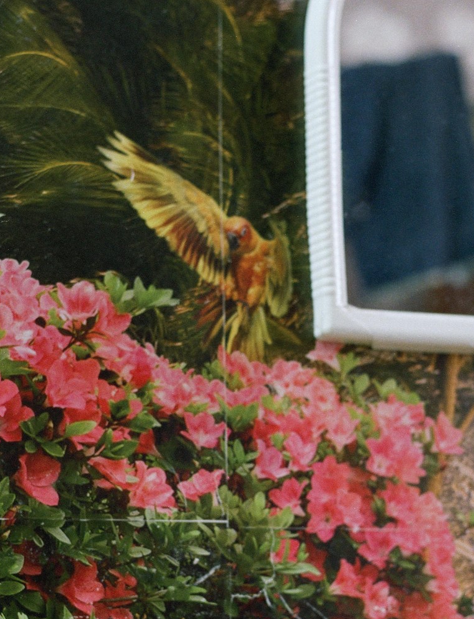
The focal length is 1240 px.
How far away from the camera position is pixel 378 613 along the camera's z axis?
1.19 meters

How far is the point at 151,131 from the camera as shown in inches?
48.1

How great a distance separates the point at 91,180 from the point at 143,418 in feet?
0.76

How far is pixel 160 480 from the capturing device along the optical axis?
3.74 ft

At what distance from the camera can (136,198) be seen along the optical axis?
47.2 inches

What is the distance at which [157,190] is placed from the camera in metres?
1.21

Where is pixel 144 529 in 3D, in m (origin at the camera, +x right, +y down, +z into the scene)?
(-0.08, 0.20, 1.12)

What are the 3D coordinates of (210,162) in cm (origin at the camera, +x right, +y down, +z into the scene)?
(-3, -14, 123)

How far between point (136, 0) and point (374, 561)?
594 millimetres

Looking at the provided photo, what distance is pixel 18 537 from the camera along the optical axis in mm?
1078

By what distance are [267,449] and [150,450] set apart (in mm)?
117

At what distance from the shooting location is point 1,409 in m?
1.09

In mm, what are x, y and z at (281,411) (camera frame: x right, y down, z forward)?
(44, 99, 1203)

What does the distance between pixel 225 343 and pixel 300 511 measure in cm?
18

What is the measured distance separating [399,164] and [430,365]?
0.68 feet

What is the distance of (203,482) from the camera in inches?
45.5

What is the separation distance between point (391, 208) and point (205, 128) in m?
0.20

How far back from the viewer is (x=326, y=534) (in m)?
1.19
